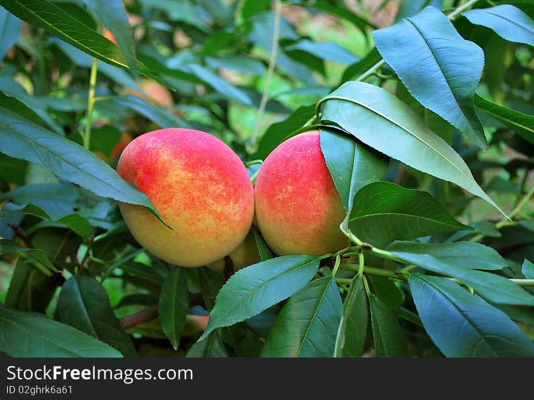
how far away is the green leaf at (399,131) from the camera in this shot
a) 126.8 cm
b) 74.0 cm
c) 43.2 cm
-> c) 43.2 cm
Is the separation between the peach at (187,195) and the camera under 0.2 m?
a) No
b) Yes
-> a) No
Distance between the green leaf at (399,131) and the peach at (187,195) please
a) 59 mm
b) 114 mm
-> b) 114 mm
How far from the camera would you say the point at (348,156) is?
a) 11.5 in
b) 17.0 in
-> b) 17.0 in
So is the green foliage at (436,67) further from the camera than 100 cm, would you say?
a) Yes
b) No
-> b) No
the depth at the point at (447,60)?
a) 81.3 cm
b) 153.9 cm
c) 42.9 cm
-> c) 42.9 cm
